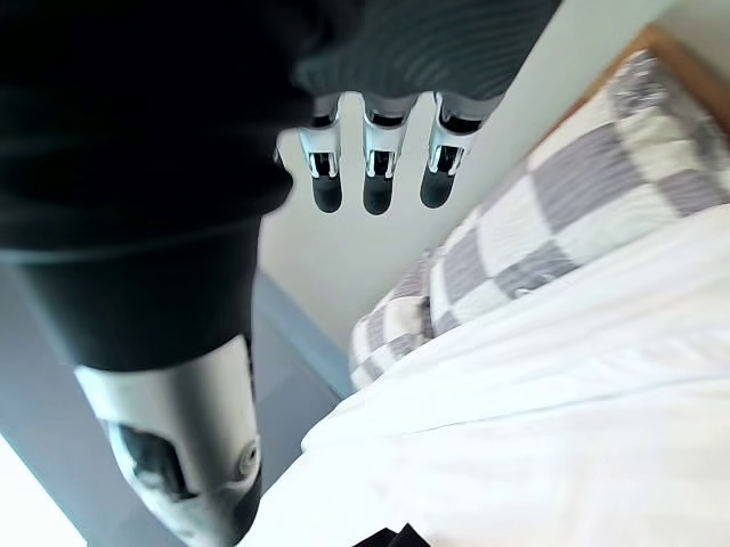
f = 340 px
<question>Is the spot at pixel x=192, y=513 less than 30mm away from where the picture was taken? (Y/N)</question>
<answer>N.</answer>
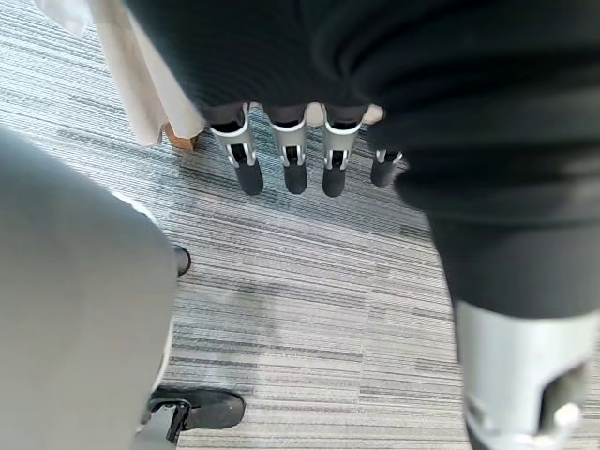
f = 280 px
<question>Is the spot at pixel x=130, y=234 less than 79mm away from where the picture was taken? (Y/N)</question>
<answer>N.</answer>
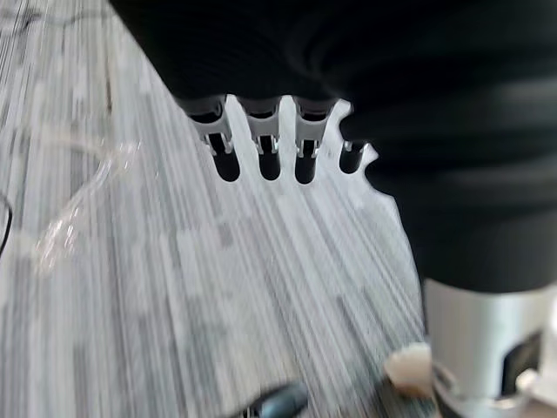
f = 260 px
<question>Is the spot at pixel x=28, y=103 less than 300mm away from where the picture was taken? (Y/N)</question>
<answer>N.</answer>
